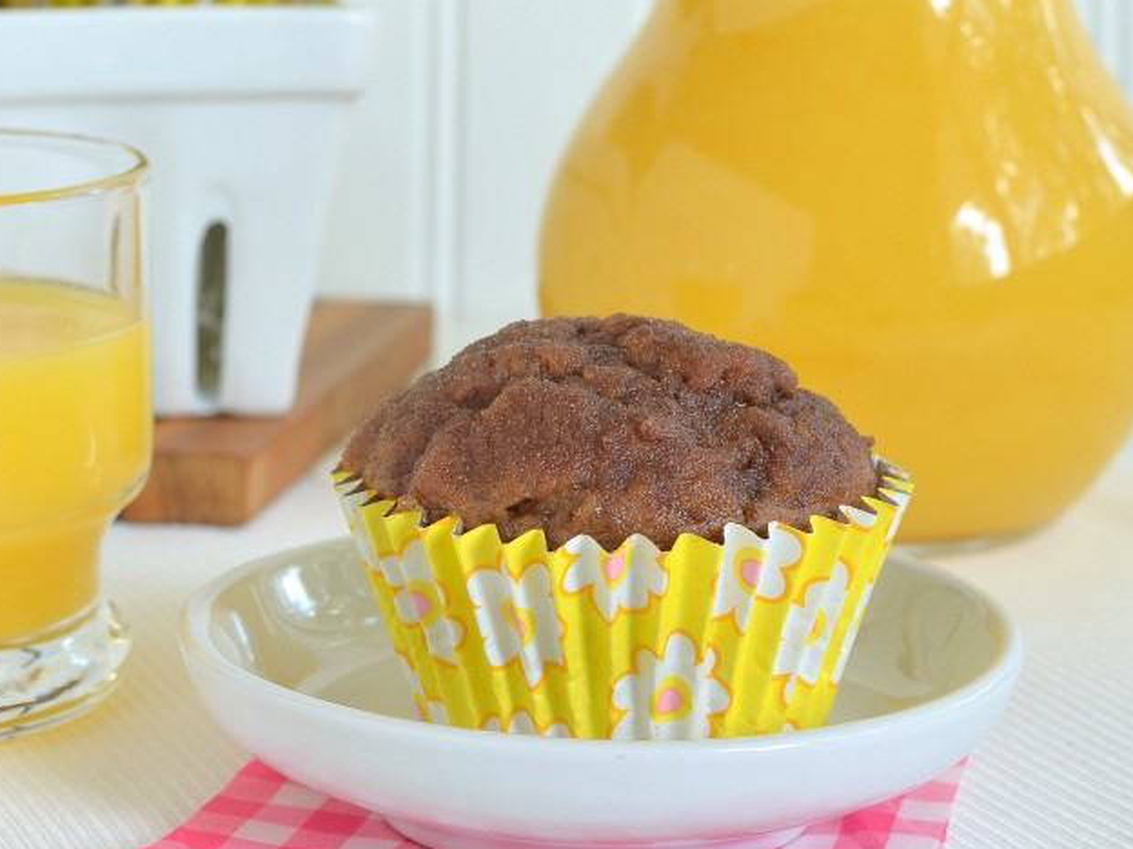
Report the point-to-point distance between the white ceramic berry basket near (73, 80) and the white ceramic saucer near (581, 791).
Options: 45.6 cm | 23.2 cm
23.2 cm
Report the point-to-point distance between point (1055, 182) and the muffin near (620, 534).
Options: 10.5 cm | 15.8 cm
15.8 cm
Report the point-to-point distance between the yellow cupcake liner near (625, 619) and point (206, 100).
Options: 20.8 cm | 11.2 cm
20.8 cm
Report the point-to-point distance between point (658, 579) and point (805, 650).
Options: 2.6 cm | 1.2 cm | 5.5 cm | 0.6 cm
2.6 cm
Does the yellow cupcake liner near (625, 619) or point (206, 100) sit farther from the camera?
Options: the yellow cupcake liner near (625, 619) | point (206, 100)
point (206, 100)
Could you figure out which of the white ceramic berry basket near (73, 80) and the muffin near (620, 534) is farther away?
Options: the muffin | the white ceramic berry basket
the white ceramic berry basket
